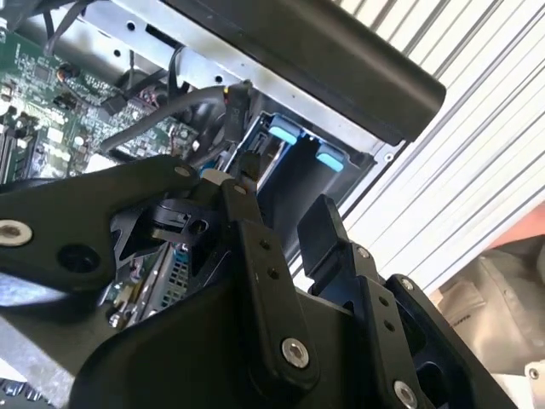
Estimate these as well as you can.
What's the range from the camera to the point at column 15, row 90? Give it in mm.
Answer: Maybe 304 millimetres.
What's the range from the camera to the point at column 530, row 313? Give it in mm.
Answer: Maybe 574 millimetres.
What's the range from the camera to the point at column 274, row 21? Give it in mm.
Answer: Maybe 146 millimetres.
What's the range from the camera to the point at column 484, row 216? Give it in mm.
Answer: Maybe 404 millimetres.
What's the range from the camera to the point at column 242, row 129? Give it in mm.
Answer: Maybe 145 millimetres.
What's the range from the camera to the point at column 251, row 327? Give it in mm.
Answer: Maybe 68 millimetres.
